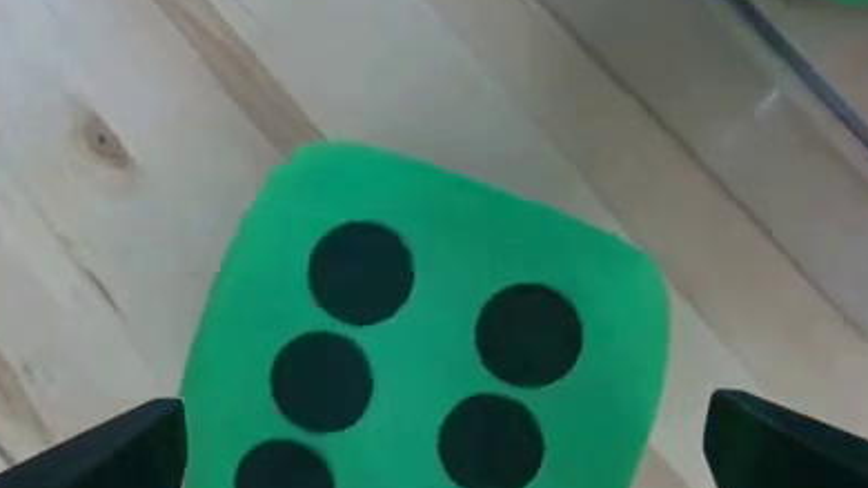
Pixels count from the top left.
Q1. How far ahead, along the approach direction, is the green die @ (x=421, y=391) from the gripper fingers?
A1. 1.1 cm.

